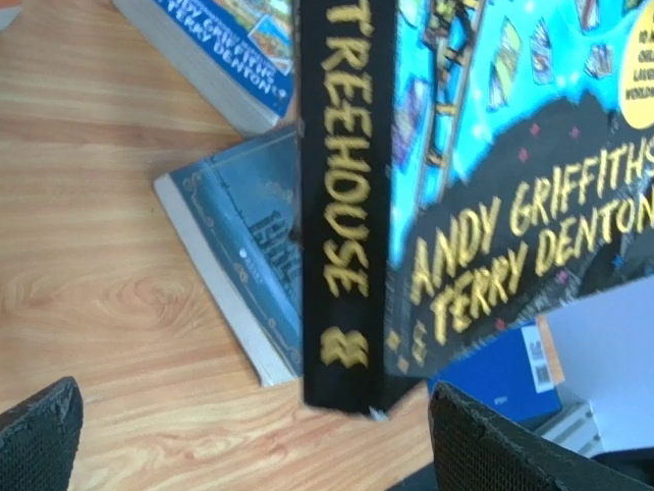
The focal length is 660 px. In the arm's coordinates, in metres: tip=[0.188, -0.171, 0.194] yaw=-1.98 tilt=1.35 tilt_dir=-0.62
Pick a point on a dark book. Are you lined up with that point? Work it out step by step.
Dark book: at (494, 54)
Spot straight below the gripper: (253, 397)
Gap right in the picture ≈ -0.003 m
Gap up in the picture ≈ 0.051 m
Picture right, in the arm's axes = (cos(yaw), sin(yaw)) = (cos(-1.98), sin(-1.98)) = (-0.398, -0.917)
Picture up, in the arm's axes = (-sin(yaw), cos(yaw)) = (0.917, -0.398)
Move = gap right × picture right + gap up × picture up = -0.003 × (-0.398, -0.917) + 0.051 × (0.917, -0.398) = (0.048, -0.018) m
New position = tip + move = (0.188, -0.171) + (0.048, -0.018) = (0.236, -0.189) m
Length of the move = √(0.048² + (-0.018)²) = 0.051 m
Lined up (within 0.02 m)? 0.051 ≥ 0.02, so no
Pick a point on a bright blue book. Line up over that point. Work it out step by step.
Bright blue book: at (227, 197)
Spot straight below the gripper: (253, 397)
Gap right in the picture ≈ 0.132 m (measured parallel to the ground, though from here the point appears left of the landing spot)
Gap up in the picture ≈ 0.188 m
Picture right, in the arm's axes = (cos(yaw), sin(yaw)) = (cos(-1.98), sin(-1.98)) = (-0.398, -0.917)
Picture up, in the arm's axes = (-sin(yaw), cos(yaw)) = (0.917, -0.398)
Move = gap right × picture right + gap up × picture up = 0.132 × (-0.398, -0.917) + 0.188 × (0.917, -0.398) = (0.120, -0.196) m
New position = tip + move = (0.188, -0.171) + (0.120, -0.196) = (0.308, -0.367) m
Length of the move = √(0.120² + (-0.196)²) = 0.230 m
Lined up before the move (within 0.02 m)? 0.230 ≥ 0.02, so no
